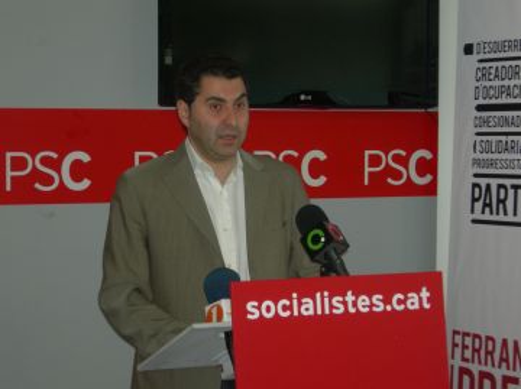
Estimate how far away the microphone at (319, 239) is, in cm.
246.0
